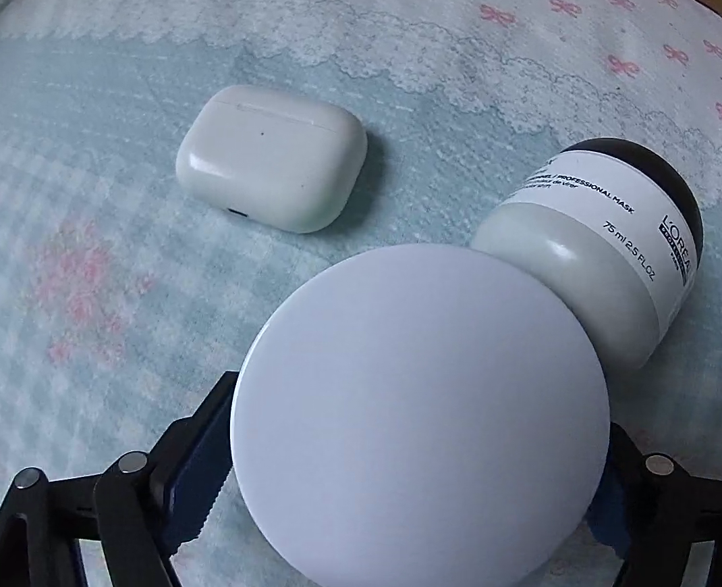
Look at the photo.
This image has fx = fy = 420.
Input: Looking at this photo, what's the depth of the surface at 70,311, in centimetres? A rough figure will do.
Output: 12 cm
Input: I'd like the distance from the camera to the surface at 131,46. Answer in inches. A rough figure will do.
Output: 6 in
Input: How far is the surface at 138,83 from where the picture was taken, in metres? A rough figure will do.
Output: 0.14 m
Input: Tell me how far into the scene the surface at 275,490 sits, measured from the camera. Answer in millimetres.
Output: 64 mm
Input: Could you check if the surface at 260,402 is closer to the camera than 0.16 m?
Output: Yes
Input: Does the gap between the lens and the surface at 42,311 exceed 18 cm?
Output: No
